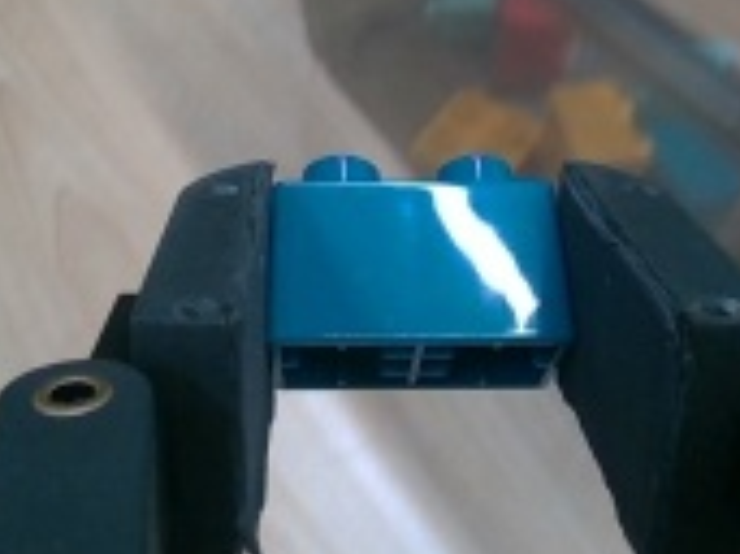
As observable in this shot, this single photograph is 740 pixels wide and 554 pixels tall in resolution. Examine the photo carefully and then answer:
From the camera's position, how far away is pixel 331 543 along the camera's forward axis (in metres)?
0.237

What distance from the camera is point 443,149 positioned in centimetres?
27.5

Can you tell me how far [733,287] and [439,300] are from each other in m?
0.029

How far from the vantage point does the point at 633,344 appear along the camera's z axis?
0.081 metres

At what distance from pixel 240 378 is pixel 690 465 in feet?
0.119

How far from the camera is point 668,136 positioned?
6.74 inches

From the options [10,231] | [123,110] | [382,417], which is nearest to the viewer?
[382,417]

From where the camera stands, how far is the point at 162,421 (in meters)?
0.075

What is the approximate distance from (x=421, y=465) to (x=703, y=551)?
170mm

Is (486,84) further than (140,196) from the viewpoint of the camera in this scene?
No

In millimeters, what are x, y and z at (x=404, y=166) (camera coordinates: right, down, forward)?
(11, -36, 304)

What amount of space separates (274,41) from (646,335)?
0.935 ft

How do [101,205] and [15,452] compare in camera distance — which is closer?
[15,452]

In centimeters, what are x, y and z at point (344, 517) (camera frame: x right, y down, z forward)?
(-0.7, 5.9, 24.1)

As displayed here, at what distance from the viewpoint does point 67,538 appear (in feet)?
0.185

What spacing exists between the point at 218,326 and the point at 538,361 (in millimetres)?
39

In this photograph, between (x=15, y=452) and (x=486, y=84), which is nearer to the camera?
(x=15, y=452)

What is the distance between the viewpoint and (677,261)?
81 millimetres

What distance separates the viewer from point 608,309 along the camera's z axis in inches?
3.41

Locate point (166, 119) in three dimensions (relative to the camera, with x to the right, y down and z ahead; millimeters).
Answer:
(-70, -55, 319)

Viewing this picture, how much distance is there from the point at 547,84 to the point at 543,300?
11.9 centimetres

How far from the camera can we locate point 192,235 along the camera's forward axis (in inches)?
3.33

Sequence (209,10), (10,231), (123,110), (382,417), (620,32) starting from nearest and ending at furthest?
(620,32) → (382,417) → (10,231) → (123,110) → (209,10)
